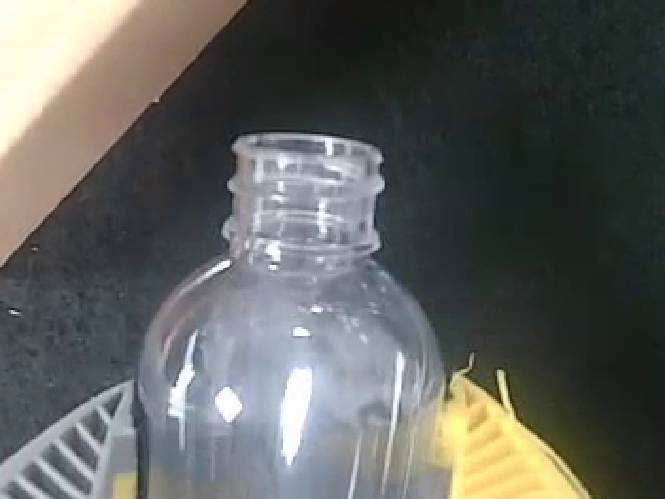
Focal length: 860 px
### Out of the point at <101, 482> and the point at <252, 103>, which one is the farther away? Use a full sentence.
Comparing the point at <101, 482> with the point at <252, 103>, the object at greater depth is the point at <252, 103>.

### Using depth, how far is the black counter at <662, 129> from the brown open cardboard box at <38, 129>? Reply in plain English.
Straight-line distance, the black counter at <662, 129> to the brown open cardboard box at <38, 129>: 112 millimeters.

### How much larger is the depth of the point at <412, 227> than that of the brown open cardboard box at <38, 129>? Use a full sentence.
The extra depth of the point at <412, 227> over the brown open cardboard box at <38, 129> is 47 millimeters.

